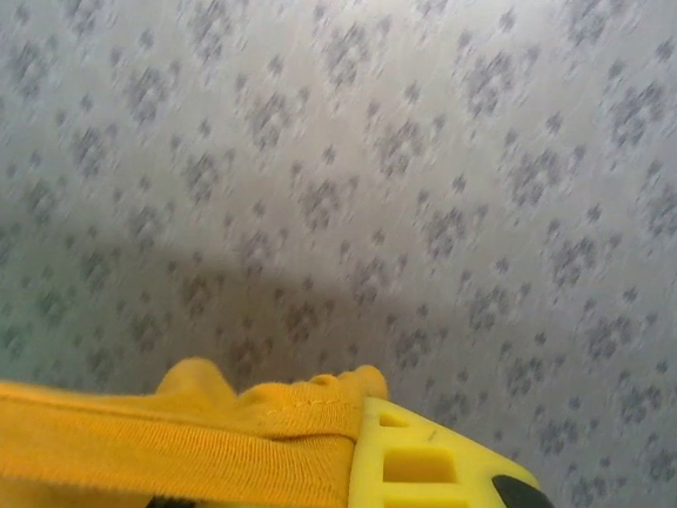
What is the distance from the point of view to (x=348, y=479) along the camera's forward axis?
0.065 metres

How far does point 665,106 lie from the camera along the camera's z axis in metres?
0.343

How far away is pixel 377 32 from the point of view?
35.9 centimetres

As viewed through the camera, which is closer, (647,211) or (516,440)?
(647,211)

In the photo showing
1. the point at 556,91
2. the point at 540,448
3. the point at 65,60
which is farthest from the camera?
the point at 540,448

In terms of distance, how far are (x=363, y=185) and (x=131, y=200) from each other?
9.15 inches

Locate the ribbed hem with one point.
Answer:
(142, 440)

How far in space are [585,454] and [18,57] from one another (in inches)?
26.93

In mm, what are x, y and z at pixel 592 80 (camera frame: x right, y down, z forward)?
(195, -133, 345)

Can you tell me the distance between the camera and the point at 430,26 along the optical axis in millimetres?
351

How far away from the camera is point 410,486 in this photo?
0.063 m

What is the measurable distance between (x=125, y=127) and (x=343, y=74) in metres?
0.211

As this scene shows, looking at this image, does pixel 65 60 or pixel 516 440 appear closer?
pixel 65 60

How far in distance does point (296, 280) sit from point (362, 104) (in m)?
0.180

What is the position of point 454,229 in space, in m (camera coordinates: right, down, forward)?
(0.104, -0.022, 0.411)

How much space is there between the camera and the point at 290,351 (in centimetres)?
49.4

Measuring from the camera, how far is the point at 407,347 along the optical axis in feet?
1.533

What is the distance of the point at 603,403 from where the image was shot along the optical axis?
45.5 cm

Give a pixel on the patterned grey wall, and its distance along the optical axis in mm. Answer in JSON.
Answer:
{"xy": [377, 146], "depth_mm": 393}
